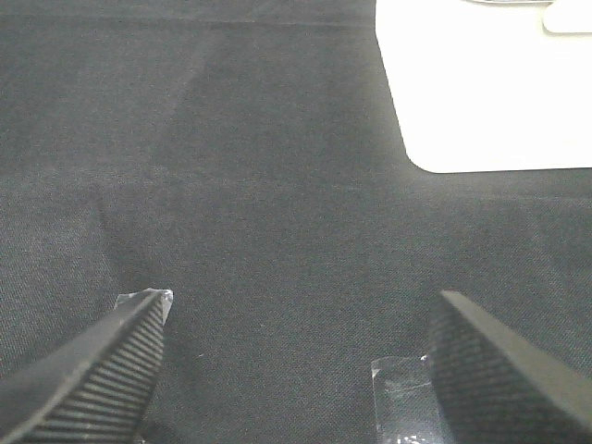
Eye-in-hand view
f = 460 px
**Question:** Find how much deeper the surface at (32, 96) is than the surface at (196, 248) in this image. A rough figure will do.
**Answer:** Approximately 142 mm

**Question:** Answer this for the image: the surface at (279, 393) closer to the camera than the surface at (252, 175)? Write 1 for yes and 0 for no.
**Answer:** 1

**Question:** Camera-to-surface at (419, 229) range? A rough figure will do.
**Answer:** Approximately 420 mm

